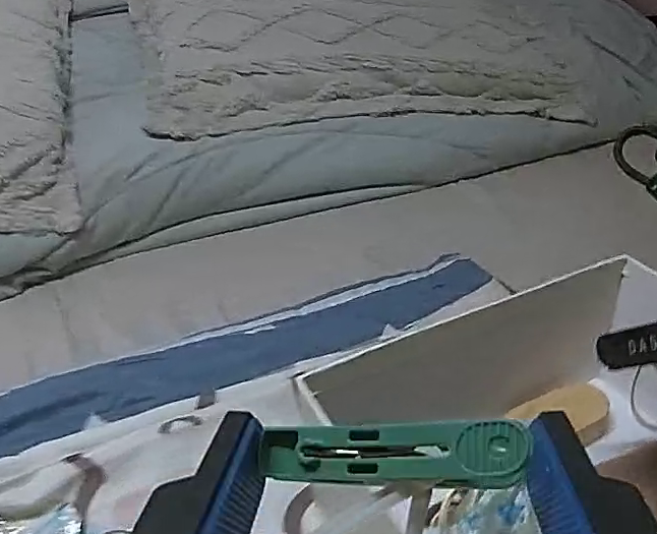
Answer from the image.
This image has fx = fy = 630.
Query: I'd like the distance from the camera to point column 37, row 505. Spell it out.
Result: three hundred thirty-four millimetres
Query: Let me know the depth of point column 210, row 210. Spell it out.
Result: seven hundred six millimetres
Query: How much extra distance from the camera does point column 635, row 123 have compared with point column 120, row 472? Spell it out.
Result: five hundred eighty-seven millimetres
